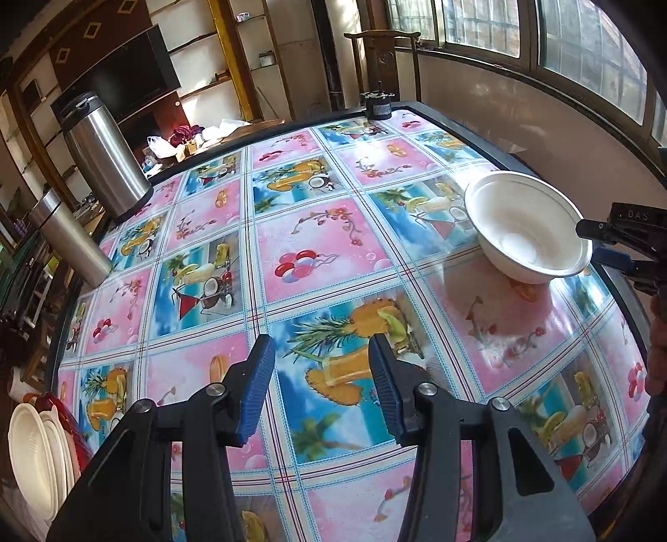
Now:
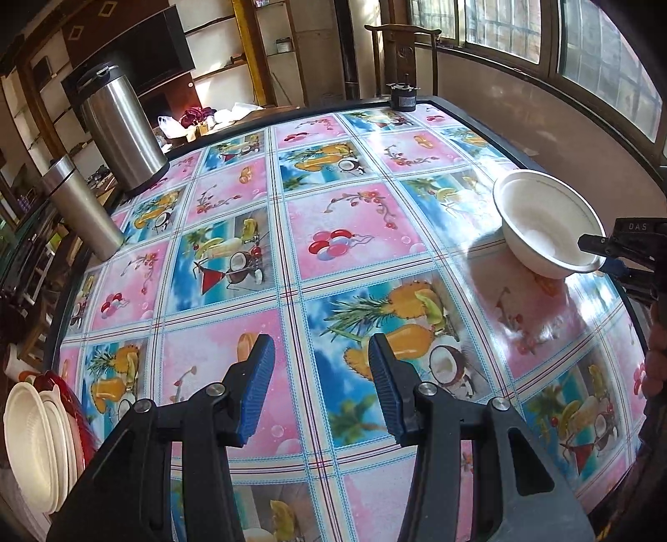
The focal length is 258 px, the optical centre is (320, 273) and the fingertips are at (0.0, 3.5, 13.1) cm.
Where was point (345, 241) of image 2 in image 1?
[309, 262]
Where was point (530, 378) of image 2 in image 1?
[505, 392]
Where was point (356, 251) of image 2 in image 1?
[320, 271]
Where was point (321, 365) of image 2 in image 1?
[284, 386]
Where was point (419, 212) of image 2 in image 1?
[386, 226]
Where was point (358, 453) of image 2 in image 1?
[321, 470]
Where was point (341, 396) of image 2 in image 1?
[303, 415]
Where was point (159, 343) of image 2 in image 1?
[143, 366]
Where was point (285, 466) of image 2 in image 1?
[253, 479]
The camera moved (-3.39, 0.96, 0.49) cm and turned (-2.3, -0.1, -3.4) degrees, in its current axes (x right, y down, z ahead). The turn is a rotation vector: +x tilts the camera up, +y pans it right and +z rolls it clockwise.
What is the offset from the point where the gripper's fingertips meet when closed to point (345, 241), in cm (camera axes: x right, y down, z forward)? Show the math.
Same point in image 1: (309, 262)
Lens distortion: small
Corrected for the turn = (309, 262) rotated by (2.3, 0.1, 3.4) degrees = (310, 251)
Parallax in x = 310 - 345 = -35 px
Pixels from centre = 310 - 320 = -10 px
Depth = (focal length · move right - pixels from centre · move ahead) / parallax = (258 · (-3.39) - (-10) · 0.49) / (-35) = (-874.62 - (-4.9)) / (-35) = -869.72 / (-35) = 24.8 cm
Right of the camera = (x - centre x) · depth / focal length = (345 - 320) · 24.8 / 258 = 2.4 cm
Down from the camera = (y - centre y) · depth / focal length = (241 - 273) · 24.8 / 258 = -3.1 cm
From the fingertips = (right, down, depth) - fingertips = (2.4, -3.1, 24.8) - (0.0, 3.5, 13.1) = (2.4, -6.6, 11.7) cm
If I closed now, would that point be between the fingertips? no
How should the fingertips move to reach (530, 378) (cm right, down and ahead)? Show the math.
Same point in image 1: (505, 392)
Lens distortion: too large to triangulate
Depth ≈ 14.6 cm
Right of the camera ≈ 17.4 cm
Down from the camera ≈ 8.7 cm
From the fingertips = (right, down, depth) - fingertips = (17.4, 8.7, 14.6) - (0.0, 3.5, 13.1) = (17.4, 5.2, 1.5) cm
If I closed now, would that point be between the fingertips? no
